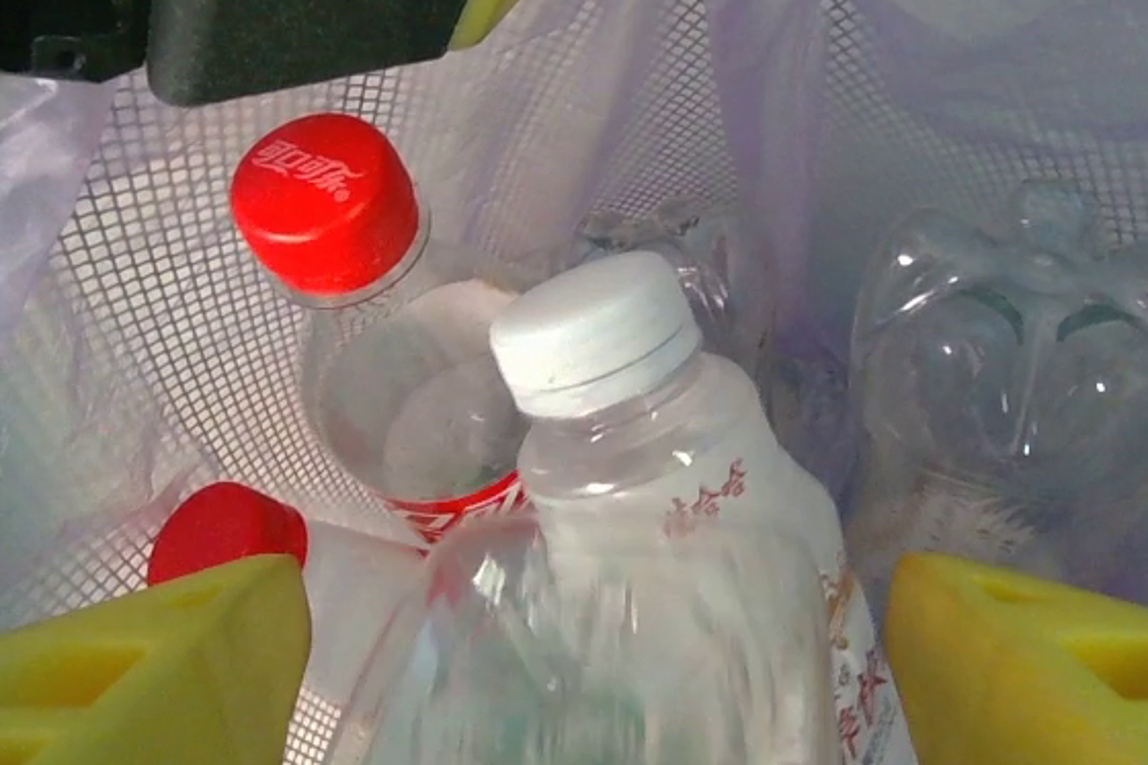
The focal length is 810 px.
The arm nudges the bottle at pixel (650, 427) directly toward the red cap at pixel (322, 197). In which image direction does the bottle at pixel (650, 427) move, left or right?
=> left
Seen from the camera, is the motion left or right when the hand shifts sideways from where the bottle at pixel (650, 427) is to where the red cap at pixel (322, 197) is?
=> left
